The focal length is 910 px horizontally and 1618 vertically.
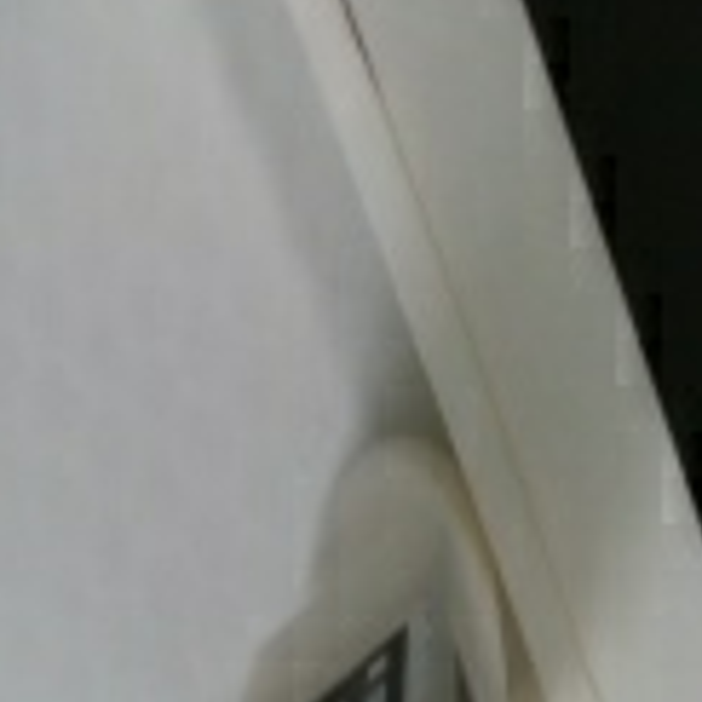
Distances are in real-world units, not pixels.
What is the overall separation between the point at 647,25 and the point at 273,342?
71 mm

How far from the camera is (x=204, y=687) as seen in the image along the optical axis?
16.8cm

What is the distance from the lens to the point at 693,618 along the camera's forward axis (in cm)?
13.2

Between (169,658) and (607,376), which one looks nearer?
(607,376)

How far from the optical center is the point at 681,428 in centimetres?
15.7

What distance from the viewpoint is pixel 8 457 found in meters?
0.17

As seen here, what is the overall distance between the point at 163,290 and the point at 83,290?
0.045ft

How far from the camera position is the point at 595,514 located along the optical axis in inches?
5.20

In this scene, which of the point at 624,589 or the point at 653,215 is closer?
the point at 624,589

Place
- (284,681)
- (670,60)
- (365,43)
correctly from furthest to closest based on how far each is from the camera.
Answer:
(670,60)
(365,43)
(284,681)

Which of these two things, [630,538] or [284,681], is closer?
[284,681]

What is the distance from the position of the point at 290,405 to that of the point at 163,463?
23mm

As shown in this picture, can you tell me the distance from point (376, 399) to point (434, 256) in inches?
1.28

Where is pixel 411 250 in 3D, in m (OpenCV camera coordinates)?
(0.009, -0.008, 0.131)

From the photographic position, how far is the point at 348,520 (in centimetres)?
15.2

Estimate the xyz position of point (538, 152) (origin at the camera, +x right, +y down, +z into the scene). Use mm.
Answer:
(26, -16, 127)

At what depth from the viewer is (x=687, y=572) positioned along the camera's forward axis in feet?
0.43

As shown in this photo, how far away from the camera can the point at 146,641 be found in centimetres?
16.8

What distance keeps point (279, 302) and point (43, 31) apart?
4.6 centimetres

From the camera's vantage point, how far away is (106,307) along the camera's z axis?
16.3 cm

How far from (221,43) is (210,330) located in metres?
0.03

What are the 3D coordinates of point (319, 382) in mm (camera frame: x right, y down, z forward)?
(-5, 3, 160)

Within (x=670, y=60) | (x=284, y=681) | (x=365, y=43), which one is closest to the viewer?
(x=284, y=681)
